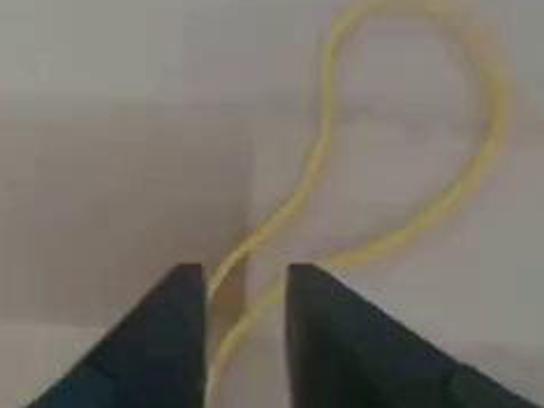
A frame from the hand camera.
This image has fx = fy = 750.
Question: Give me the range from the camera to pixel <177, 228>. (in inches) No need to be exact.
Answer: About 6 in.

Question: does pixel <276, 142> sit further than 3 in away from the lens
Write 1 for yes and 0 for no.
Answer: 1

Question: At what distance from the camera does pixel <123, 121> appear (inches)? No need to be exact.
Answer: About 6 in.

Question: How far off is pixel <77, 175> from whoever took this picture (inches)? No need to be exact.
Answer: About 6 in.

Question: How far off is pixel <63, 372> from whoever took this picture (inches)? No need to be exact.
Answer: About 6 in.

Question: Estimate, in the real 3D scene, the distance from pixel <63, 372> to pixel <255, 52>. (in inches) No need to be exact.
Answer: About 3 in.

